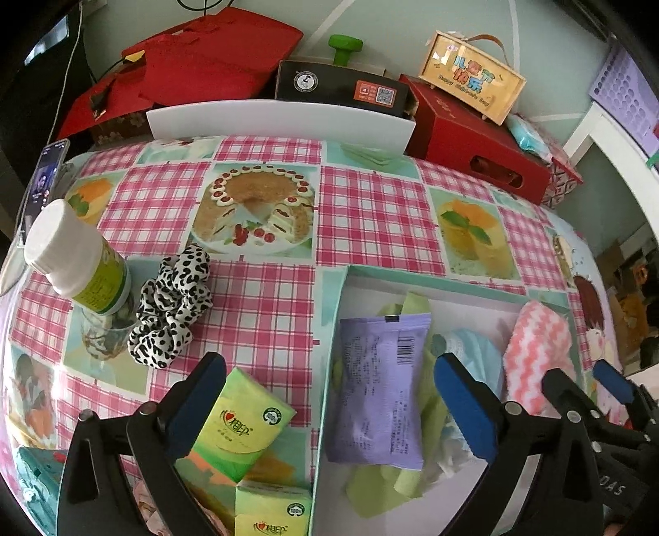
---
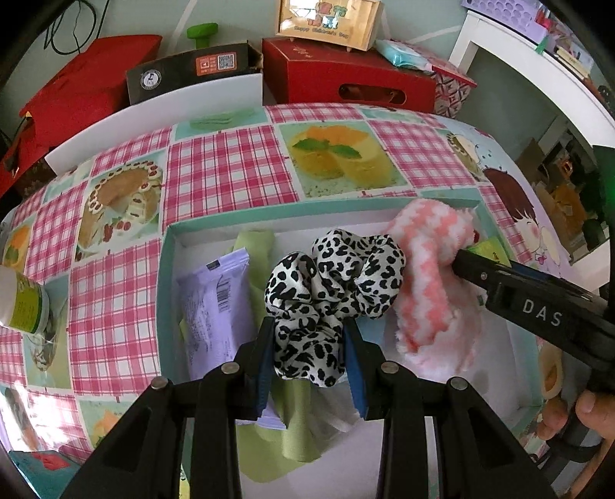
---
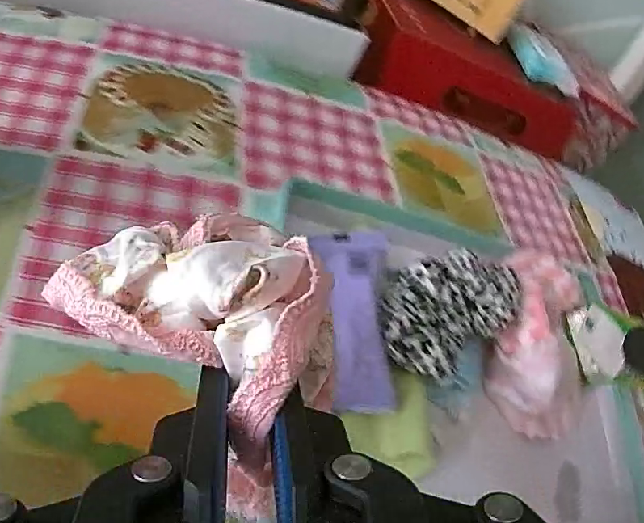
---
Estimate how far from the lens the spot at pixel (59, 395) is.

19.4 cm

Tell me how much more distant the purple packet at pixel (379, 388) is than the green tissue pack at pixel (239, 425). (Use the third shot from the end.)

2.1 cm

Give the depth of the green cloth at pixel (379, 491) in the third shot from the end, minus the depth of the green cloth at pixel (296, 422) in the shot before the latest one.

2.2 cm

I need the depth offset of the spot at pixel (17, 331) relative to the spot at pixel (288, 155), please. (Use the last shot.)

-15.5 cm

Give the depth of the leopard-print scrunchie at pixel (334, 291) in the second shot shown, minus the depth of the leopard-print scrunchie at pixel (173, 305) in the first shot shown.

-3.8 cm

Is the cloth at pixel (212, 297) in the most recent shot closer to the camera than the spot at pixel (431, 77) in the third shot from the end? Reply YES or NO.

YES

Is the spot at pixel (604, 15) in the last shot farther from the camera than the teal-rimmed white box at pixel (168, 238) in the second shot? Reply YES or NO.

YES

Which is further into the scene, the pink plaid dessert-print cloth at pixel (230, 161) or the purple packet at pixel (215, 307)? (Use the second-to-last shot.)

the pink plaid dessert-print cloth

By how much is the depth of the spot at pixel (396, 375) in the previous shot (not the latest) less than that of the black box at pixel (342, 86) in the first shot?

18.3 cm

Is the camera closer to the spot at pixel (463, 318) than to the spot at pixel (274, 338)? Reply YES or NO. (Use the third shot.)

NO

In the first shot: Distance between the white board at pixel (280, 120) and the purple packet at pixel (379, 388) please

32.9 cm

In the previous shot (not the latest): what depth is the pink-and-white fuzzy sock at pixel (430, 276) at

11.1 cm

